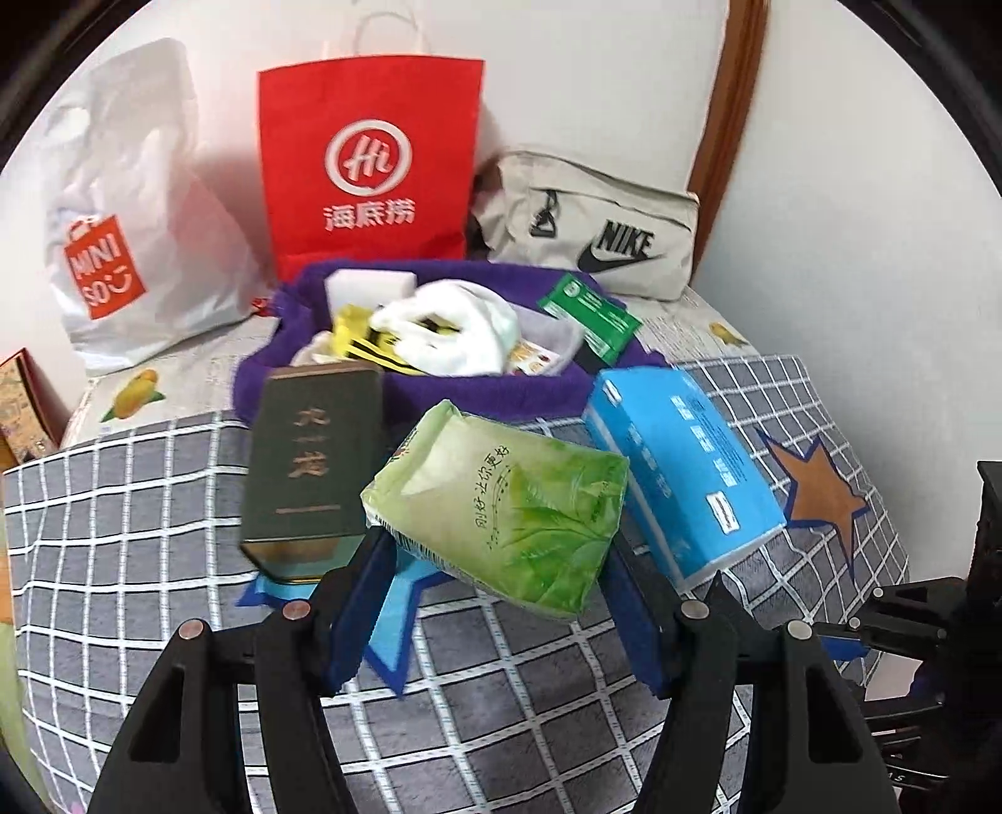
Query: Relative to the camera, where is the blue tissue pack? Axes are x right, y down, z forward; units are cm.
Result: 12.2, 3.9, 20.2
Query: Estimate the camera-relative 3D coordinates of the green sachet. Units: cm. Axes: x right, y down, z forward.
Result: 0.7, 2.3, 11.0
